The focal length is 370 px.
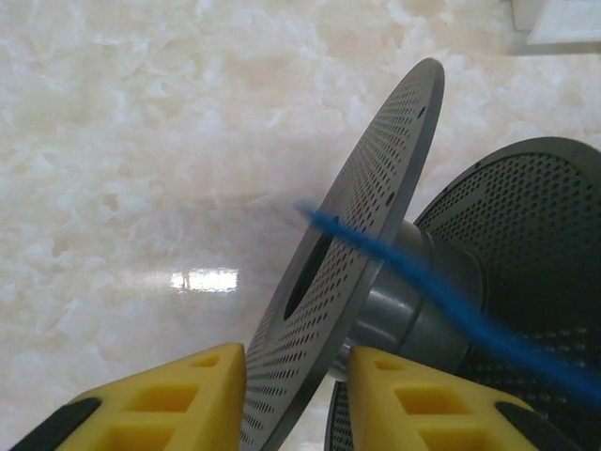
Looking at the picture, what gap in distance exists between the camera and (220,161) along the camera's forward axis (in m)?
0.278

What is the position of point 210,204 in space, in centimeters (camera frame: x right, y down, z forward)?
(-6.2, -1.8, 27.4)

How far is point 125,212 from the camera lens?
0.269 metres

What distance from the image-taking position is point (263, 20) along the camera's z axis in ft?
0.947

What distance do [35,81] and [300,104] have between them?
0.198m

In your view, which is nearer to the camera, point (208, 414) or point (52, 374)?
point (208, 414)

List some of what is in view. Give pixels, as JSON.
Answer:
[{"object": "cable", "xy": [451, 301]}]

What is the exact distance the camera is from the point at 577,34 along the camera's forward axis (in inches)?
10.83

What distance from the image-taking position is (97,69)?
10.85 inches

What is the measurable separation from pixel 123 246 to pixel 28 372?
0.108 m

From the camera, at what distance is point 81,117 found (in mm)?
272

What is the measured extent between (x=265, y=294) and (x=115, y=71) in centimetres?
20.2

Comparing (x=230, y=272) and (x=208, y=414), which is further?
(x=230, y=272)

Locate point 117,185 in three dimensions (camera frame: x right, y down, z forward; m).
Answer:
(-0.130, -0.032, 0.270)

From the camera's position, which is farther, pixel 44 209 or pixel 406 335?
pixel 44 209

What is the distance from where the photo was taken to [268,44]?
0.944 ft

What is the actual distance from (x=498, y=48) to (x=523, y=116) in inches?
2.37

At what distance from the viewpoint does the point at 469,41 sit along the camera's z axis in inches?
11.88
